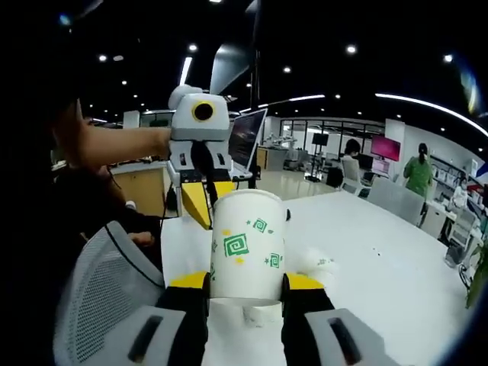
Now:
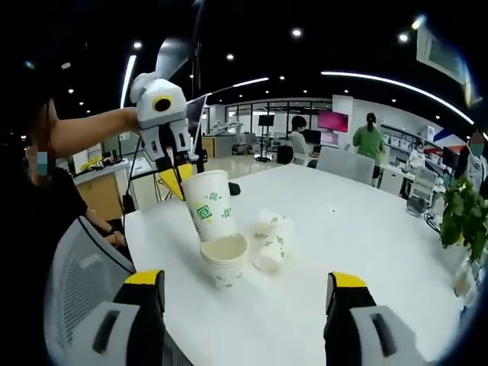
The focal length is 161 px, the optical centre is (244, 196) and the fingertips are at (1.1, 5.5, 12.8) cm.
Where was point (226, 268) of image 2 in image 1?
[259, 311]
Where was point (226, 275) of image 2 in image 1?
[259, 317]
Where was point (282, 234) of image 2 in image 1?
[326, 280]
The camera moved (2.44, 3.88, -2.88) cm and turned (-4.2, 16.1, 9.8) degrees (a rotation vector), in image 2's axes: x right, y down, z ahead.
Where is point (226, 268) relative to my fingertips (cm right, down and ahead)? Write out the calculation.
In image 1: (259, 311)
Lens distortion: too large to triangulate
Depth by eye ≈ 21.0 cm
Right of the camera ≈ -2.6 cm
Down from the camera ≈ 10.3 cm
Offset = (right, down, depth) − fingertips = (-2.6, 10.3, 21.0) − (1.1, 5.5, 12.8) = (-3.7, 4.8, 8.2) cm
Between the fingers? no
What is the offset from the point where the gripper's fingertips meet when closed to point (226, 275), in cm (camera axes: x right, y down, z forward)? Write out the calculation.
In image 1: (259, 317)
Lens distortion: too large to triangulate
Depth by eye ≈ 21.9 cm
Right of the camera ≈ -2.6 cm
Down from the camera ≈ 11.9 cm
Offset = (right, down, depth) − fingertips = (-2.6, 11.9, 21.9) − (1.1, 5.5, 12.8) = (-3.7, 6.4, 9.1) cm
Between the fingers? no
